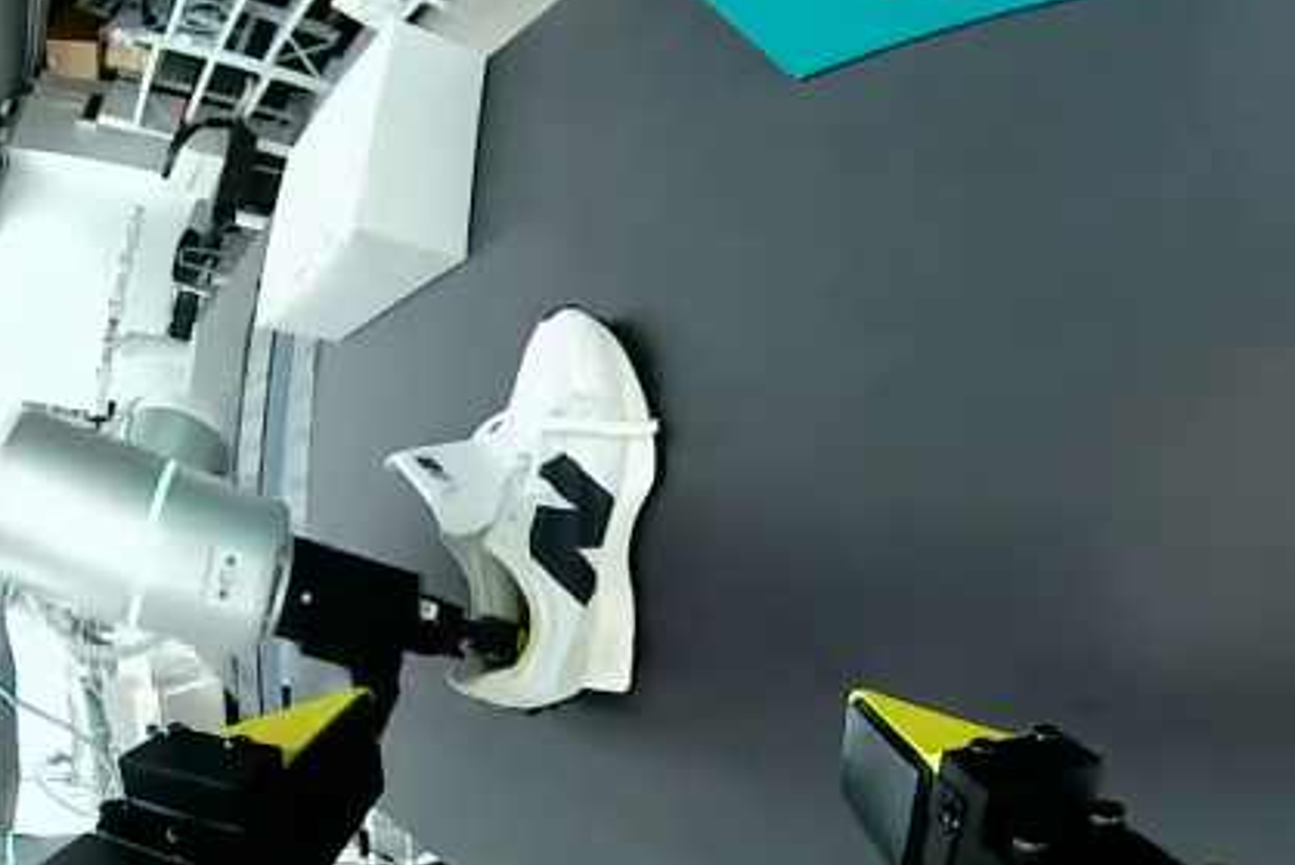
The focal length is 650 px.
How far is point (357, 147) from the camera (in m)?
0.609
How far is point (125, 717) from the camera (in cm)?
360.1
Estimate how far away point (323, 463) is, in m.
0.942
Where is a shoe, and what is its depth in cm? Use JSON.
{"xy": [537, 500], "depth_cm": 42.9}
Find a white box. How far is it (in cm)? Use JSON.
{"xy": [370, 221], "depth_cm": 59.1}
